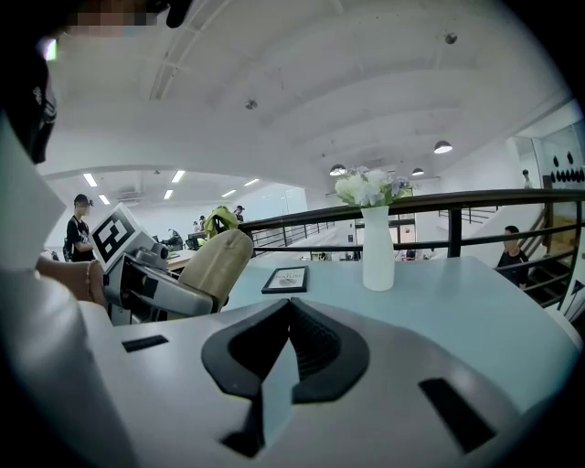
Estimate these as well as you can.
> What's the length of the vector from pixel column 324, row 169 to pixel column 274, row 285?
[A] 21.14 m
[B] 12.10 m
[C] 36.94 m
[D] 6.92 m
[D]
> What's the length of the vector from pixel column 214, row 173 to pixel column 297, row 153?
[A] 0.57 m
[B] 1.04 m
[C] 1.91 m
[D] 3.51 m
[D]
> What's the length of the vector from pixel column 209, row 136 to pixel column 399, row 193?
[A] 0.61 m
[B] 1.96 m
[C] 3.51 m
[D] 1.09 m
[C]
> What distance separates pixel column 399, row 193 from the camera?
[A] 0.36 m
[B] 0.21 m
[A]
